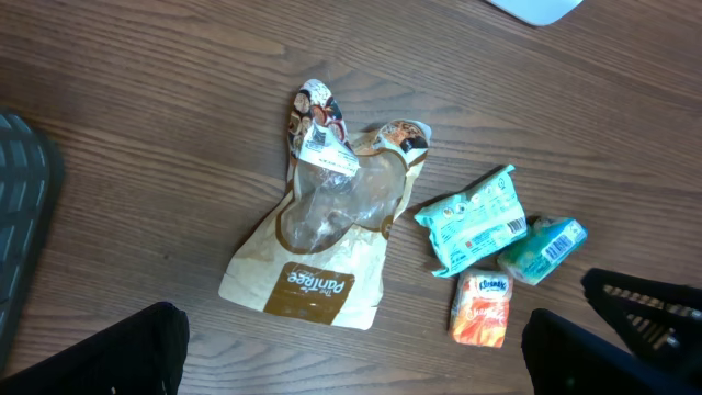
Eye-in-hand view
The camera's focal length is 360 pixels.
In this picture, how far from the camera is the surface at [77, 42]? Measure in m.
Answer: About 0.303 meters.
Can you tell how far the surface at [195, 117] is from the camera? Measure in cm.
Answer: Depth: 32.4 centimeters.
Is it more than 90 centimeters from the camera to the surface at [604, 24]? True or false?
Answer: False
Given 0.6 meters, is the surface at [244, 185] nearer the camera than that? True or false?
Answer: True
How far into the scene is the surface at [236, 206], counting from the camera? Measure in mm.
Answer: It's about 336 millimeters away.
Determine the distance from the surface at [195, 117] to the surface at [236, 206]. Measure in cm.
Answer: Roughly 8.9 centimeters.
